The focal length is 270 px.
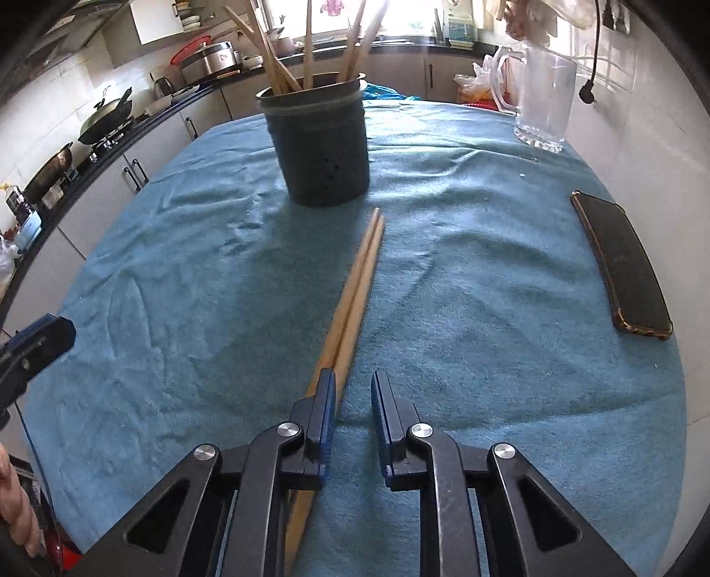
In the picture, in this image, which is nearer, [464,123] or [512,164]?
[512,164]

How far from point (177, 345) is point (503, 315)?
212 millimetres

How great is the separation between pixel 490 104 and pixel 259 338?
1.16 m

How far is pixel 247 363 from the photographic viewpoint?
149 mm

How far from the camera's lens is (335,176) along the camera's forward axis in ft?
0.63

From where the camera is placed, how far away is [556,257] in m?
0.16

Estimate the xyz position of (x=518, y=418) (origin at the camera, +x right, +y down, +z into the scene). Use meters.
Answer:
(0.086, 0.057, 0.111)

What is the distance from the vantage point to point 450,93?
0.92 metres

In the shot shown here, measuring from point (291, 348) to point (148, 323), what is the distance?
0.13m

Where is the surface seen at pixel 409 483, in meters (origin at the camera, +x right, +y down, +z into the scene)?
(0.017, 0.051, 0.066)

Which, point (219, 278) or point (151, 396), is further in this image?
point (219, 278)

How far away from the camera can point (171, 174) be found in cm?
34.1

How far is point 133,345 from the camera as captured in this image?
0.545 feet

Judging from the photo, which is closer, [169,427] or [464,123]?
[169,427]

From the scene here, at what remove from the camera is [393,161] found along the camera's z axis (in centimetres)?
24.3

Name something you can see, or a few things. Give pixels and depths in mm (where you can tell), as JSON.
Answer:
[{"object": "glass mug", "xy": [543, 102]}, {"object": "counter", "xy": [488, 275], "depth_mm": 160}, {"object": "black phone", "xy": [621, 266]}]

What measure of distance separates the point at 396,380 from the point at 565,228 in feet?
0.65

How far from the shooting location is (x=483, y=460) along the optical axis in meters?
0.07
